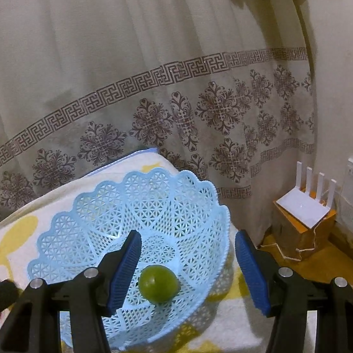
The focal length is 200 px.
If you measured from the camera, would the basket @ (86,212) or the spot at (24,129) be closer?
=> the basket @ (86,212)
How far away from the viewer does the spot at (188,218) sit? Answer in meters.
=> 0.213 m
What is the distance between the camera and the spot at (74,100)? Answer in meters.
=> 0.427 m
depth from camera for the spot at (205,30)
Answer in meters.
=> 0.377 m
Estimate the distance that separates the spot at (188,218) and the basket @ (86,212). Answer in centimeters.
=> 13.8 cm
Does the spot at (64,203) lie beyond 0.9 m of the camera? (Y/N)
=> N
